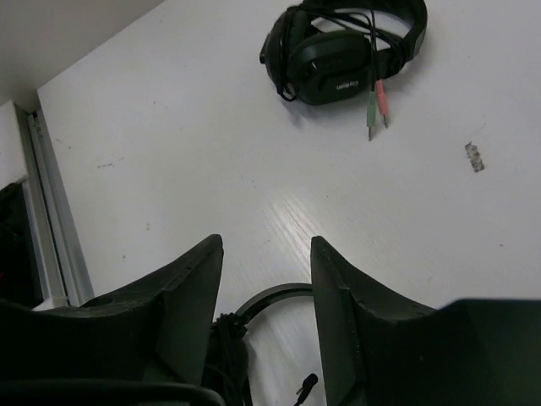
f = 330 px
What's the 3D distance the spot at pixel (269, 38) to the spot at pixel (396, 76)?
5.7 in
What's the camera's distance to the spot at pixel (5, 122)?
20.9 in
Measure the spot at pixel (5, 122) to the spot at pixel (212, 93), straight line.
14.5 in
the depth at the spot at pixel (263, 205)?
13.3 in
